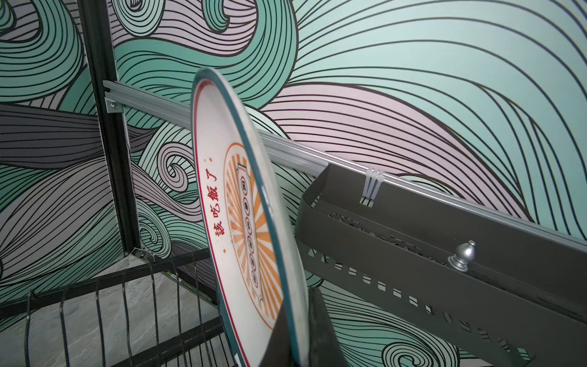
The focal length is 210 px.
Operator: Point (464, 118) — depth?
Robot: From the viewpoint of this photo, point (464, 118) is 0.243 meters away.
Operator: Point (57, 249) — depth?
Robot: From the viewpoint of this photo, point (57, 249) is 0.442 meters away.
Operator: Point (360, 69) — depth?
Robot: From the viewpoint of this photo, point (360, 69) is 0.266 meters away.
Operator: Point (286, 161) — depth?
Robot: From the viewpoint of this photo, point (286, 161) is 0.306 meters away.
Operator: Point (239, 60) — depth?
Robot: From the viewpoint of this photo, point (239, 60) is 0.322 meters away.
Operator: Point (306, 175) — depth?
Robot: From the viewpoint of this photo, point (306, 175) is 0.337 meters away.
